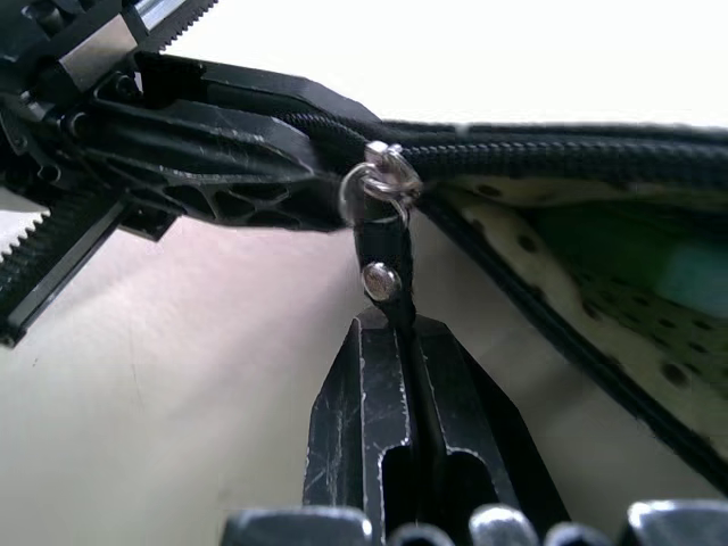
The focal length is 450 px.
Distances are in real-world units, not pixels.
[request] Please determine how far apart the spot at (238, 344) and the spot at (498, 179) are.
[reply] I get 3.9 in.
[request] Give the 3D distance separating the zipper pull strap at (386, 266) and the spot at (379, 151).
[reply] Estimated: 0.7 in.
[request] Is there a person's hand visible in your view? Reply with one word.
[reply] No
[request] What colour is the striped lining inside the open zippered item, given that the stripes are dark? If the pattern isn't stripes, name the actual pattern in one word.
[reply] Dots
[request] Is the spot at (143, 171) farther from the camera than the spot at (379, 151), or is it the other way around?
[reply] It's the spot at (143, 171).
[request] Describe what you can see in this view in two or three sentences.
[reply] My black gripper fingers, with scuffed edges, are at the bottom of the view, closed around a short black strap hanging from metal rings on a zipper. Another black gripper reaches in from the left and holds the end of the zippered item, which is partly open and shows a dotted lining. The background is a plain pale surface.
